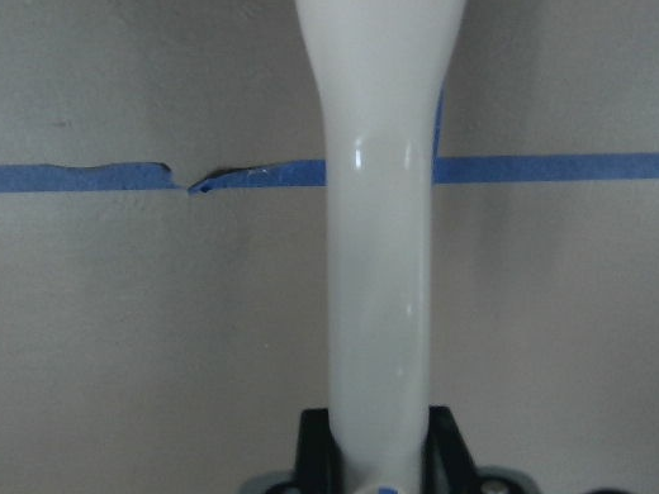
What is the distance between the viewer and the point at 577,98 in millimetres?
187

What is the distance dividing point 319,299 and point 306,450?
3.74 inches

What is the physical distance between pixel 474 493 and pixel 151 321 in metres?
0.151

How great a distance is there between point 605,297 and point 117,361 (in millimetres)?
197

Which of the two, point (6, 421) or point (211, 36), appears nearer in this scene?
point (211, 36)

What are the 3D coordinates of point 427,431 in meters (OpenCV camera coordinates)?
(0.025, 0.047, 0.150)

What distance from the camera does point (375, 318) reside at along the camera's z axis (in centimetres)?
13.6

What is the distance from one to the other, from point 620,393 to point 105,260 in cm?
22.6

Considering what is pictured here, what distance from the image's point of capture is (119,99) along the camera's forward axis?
0.180 m

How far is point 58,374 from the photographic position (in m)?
0.241

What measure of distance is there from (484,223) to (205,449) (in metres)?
0.162

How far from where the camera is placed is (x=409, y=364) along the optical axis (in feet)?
0.456

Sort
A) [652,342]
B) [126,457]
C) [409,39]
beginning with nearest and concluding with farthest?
[409,39] < [652,342] < [126,457]

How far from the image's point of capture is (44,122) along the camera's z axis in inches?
7.20

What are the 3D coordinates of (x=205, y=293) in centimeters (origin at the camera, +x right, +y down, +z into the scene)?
(-4.7, 1.7, 22.2)

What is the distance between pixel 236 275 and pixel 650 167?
0.152 metres

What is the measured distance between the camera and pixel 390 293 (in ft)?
0.443

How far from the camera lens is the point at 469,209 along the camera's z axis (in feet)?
0.682

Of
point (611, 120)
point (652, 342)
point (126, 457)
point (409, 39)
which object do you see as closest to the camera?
point (409, 39)

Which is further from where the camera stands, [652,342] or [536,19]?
[652,342]

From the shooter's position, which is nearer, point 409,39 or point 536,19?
point 409,39

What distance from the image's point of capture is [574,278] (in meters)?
0.228

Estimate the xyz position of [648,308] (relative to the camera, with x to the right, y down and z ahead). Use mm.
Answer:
(129, 25, 238)
